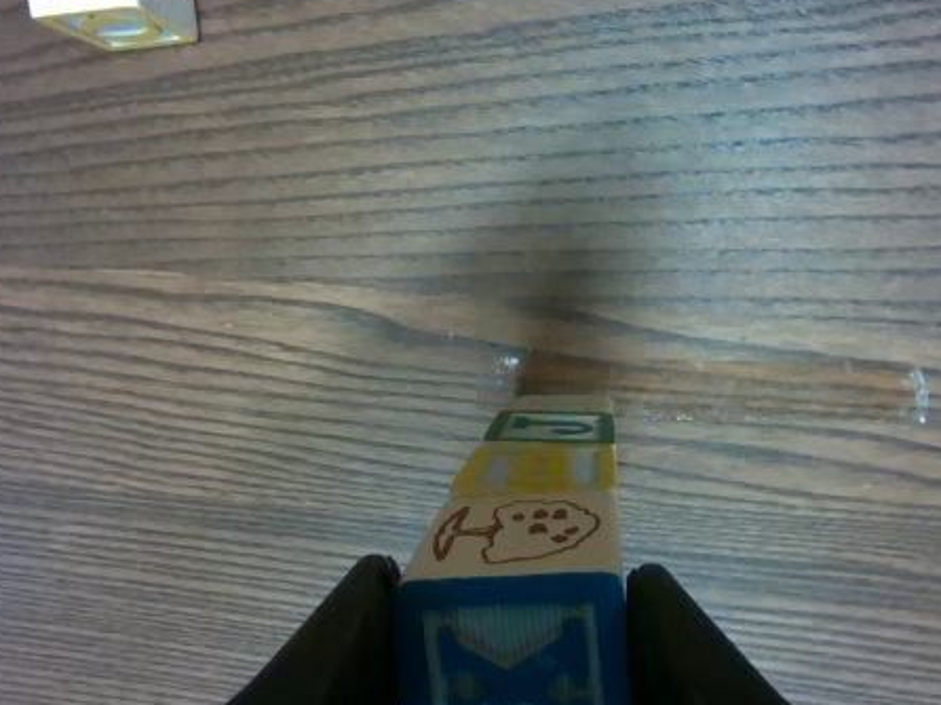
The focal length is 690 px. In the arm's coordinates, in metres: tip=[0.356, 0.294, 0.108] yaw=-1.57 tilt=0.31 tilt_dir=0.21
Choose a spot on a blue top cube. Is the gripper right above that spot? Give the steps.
Blue top cube: at (511, 672)
Where the gripper would land: (534, 596)
Offset right in the image ≈ -0.001 m
Offset up in the image ≈ 0.001 m
Image right, in the arm's axes = (cos(yaw), sin(yaw)) = (cos(-1.57), sin(-1.57)) = (0.001, -1.000)
Image up, in the arm's axes = (-sin(yaw), cos(yaw)) = (1.000, 0.001)
Move = offset right · image right + offset up · image up = -0.001 · (0.001, -1.000) + 0.001 · (1.000, 0.001) = (0.001, 0.001) m
Goal = tip + move = (0.356, 0.294) + (0.001, 0.001) = (0.357, 0.295) m
Length of the move = √(0.001² + 0.001²) = 0.001 m
Lined up (within 0.02 m)? 0.001 < 0.02, so yes
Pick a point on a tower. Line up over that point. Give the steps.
Tower: at (526, 526)
Where the gripper would land: (534, 596)
Offset right in the image ≈ -0.001 m
Offset up in the image ≈ 0.010 m
Image right, in the arm's axes = (cos(yaw), sin(yaw)) = (cos(-1.57), sin(-1.57)) = (0.001, -1.000)
Image up, in the arm's axes = (-sin(yaw), cos(yaw)) = (1.000, 0.001)
Move = offset right · image right + offset up · image up = -0.001 · (0.001, -1.000) + 0.010 · (1.000, 0.001) = (0.010, 0.001) m
Goal = tip + move = (0.356, 0.294) + (0.010, 0.001) = (0.366, 0.295) m
Length of the move = √(0.010² + 0.001²) = 0.010 m
Lined up already (within 0.02 m)? 0.010 < 0.02, so yes
